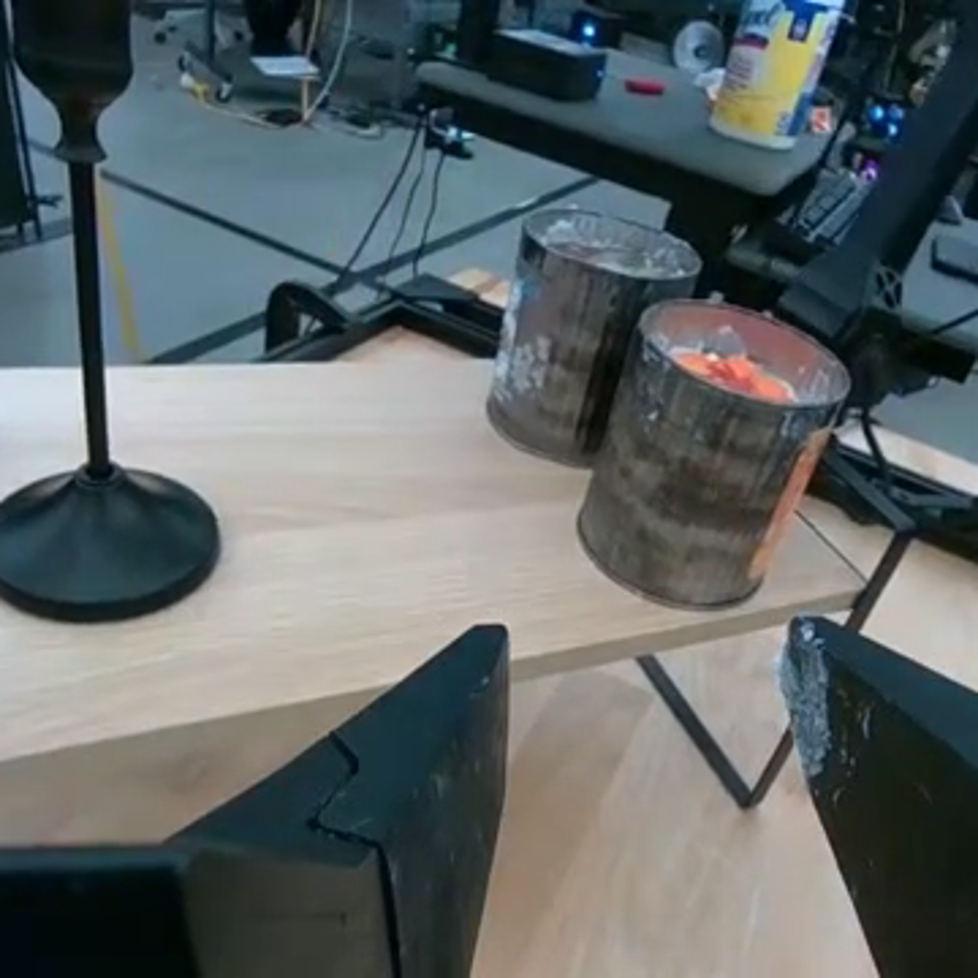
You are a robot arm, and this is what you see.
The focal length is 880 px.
If the end effector travels 3.7 inches straight along where it's pointed, does it stop short of the stem near (85, 254)? (Y/N) Answer: Y
How far ahead of your fingertips is the candle stick holder near (99, 544), counting only the way the gripper faces? Answer: 5.7 inches
sideways and vertical correction to aim the gripper at the stem near (85, 254)? Answer: 5.2 inches left / 1.5 inches up
Left or right: where is the candle stick holder near (99, 544) relative to the jaws? Answer: left
